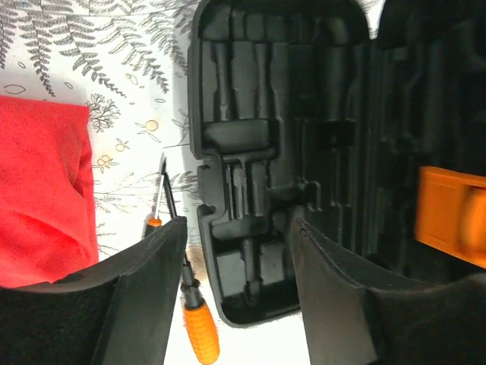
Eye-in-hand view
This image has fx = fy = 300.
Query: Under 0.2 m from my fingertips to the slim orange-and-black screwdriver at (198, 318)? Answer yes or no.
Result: Yes.
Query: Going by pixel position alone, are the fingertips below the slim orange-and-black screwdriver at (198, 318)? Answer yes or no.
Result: No.
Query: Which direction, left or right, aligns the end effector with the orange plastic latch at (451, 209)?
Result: Right.
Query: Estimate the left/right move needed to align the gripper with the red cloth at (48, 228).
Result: Left by 5 in.
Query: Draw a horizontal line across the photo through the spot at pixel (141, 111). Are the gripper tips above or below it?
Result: Below.
